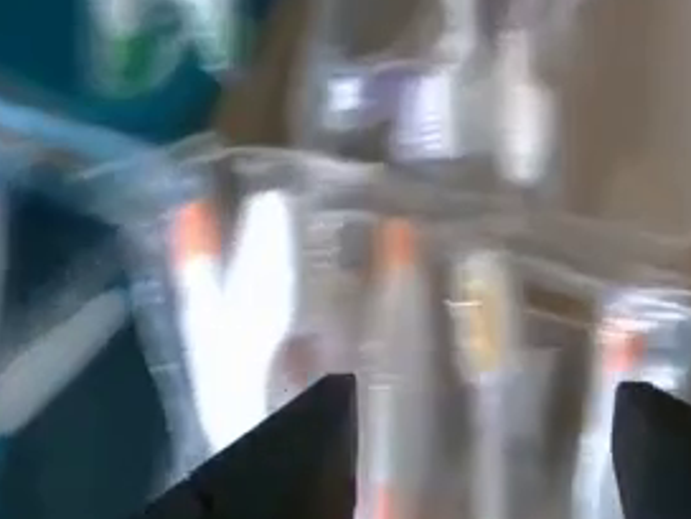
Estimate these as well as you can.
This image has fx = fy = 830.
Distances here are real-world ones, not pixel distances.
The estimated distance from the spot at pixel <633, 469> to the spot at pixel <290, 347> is 4.1 inches.
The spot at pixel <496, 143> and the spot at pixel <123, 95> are 4.1 inches apart.
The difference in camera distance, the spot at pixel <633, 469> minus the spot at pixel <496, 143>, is -4.4 inches.
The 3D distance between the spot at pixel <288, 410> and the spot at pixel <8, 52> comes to 7.3 inches.
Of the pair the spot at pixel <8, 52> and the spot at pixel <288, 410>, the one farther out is the spot at pixel <8, 52>.
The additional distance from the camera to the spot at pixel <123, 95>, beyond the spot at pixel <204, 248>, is 2.3 inches.
